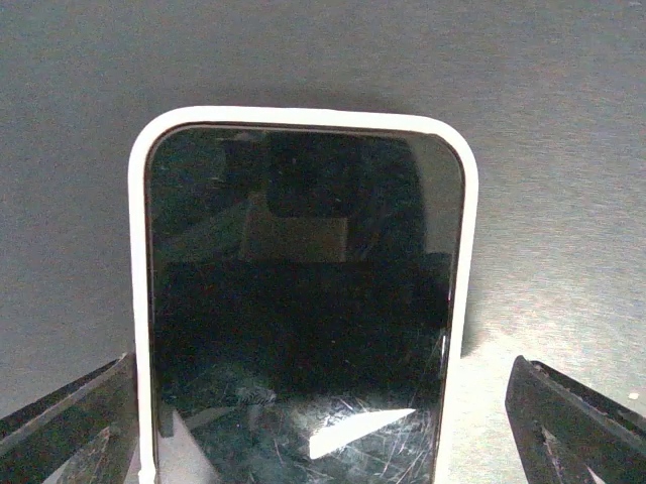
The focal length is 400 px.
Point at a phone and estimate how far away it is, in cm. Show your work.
Location: (301, 239)
Edges: (133, 294), (465, 297)
Size in pixels = sqrt((465 - 133)^2 + (297 - 294)^2) = 332 px
True size: about 8.0 cm
Distance = focal length * true size / size in pixels = 400 * 8.0 / 332 = 9.6 cm
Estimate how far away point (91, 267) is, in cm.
9.6
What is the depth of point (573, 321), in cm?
10.8
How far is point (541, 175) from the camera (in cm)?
10.0
